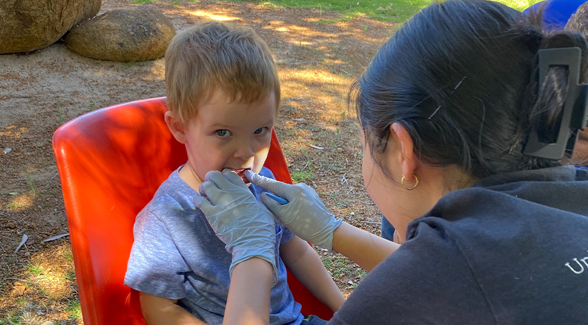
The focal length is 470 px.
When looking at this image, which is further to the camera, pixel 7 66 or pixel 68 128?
pixel 7 66

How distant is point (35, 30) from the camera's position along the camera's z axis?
16.7ft

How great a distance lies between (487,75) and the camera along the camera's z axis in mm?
959

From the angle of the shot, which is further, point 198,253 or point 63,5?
point 63,5

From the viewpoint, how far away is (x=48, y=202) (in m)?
3.03

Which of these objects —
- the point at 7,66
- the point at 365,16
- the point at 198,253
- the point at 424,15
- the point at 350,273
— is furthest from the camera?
the point at 365,16

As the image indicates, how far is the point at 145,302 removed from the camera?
4.49 ft

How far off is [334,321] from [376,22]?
830 centimetres

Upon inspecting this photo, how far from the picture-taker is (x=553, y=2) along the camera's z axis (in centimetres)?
241

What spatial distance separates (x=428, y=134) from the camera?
40.2 inches

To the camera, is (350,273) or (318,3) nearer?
(350,273)

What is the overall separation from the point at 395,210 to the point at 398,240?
0.65m

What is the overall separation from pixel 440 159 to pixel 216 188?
68cm

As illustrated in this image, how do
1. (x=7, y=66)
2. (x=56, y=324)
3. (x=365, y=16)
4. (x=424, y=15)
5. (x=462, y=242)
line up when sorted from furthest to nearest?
(x=365, y=16), (x=7, y=66), (x=56, y=324), (x=424, y=15), (x=462, y=242)

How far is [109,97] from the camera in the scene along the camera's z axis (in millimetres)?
4648

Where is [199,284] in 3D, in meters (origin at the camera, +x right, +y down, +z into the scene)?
(-0.29, 0.37, 1.45)

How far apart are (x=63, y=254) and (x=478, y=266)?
2414 mm

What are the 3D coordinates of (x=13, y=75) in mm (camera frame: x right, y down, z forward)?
(-2985, -931, 5027)

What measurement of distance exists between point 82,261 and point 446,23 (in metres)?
1.13

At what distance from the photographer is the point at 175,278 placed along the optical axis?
1362 millimetres

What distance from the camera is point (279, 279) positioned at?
5.24ft

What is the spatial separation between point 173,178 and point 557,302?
1173 mm

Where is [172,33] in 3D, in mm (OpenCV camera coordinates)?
(-1496, -1596, 5836)
